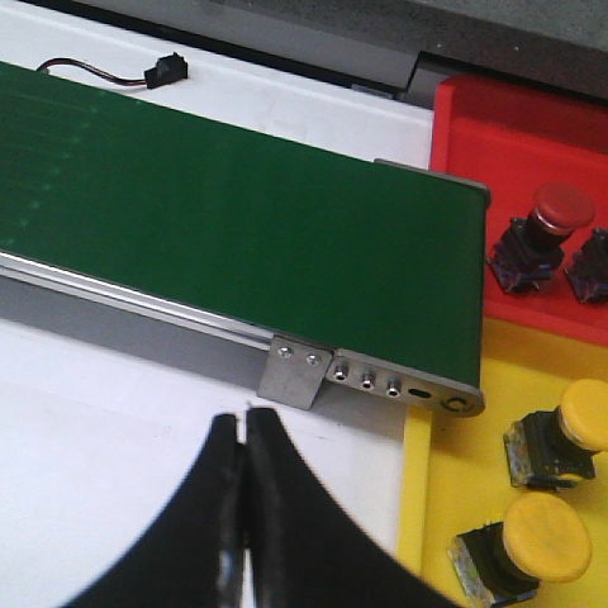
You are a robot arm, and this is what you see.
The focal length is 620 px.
**Question:** What sign is the red tray at (512, 138)'s horizontal offset from centre if leftward counts as positive, positive or negative? Answer in JSON.
**Answer:** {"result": "negative"}

**Question:** If this photo were cropped to just its left half, would most of the red tray at (512, 138) survive the crop? Answer in JSON.
**Answer:** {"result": "no"}

